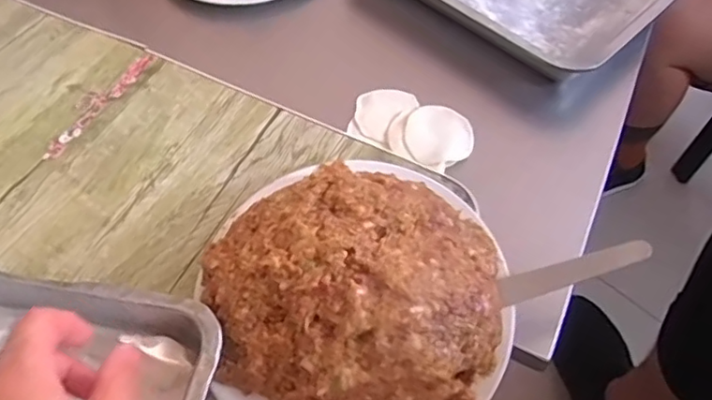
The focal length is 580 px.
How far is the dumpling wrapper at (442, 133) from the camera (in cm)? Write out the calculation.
Opposite edges: (402, 138), (474, 138)
Actual span ≈ 6.8 cm
Span in the image = 474 - 402 = 72 px
Distance = focal length × actual span / span in the image = 580 × 6.8 / 72 = 54.8 cm
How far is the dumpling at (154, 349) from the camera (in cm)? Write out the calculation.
Opposite edges: (119, 336), (191, 366)
Actual span ≈ 5.0 cm
Span in the image = √((191 - 119)² + (366 - 336)²) = 78 px
Distance = focal length × actual span / span in the image = 580 × 5.0 / 78 = 37.2 cm
